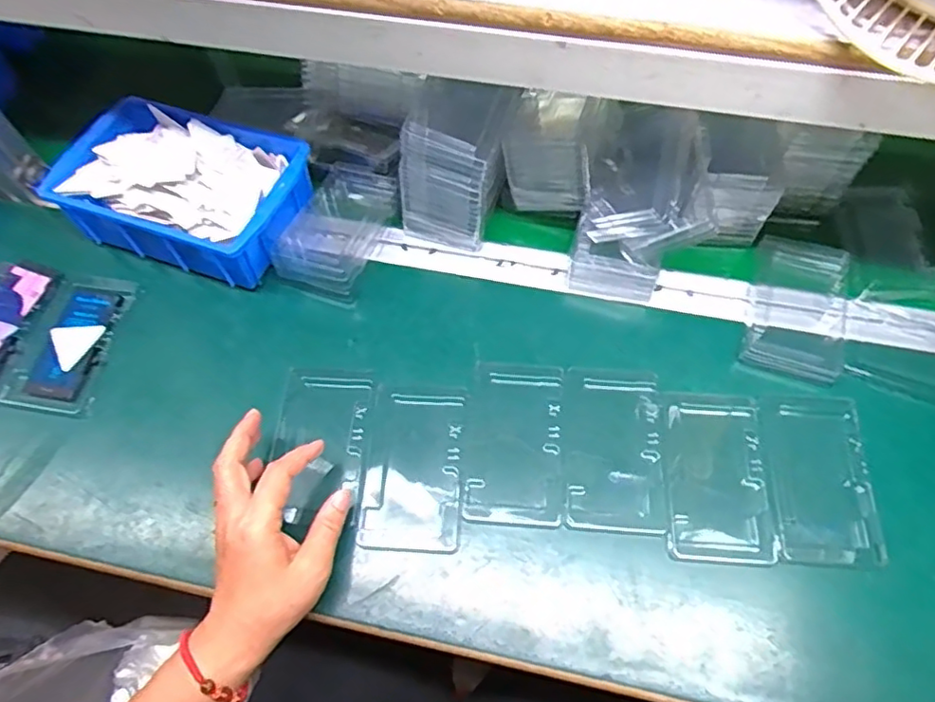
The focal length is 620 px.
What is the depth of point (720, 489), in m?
0.458
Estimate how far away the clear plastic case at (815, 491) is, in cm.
46.2
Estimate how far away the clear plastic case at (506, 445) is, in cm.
47.9
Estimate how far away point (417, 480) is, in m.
0.466
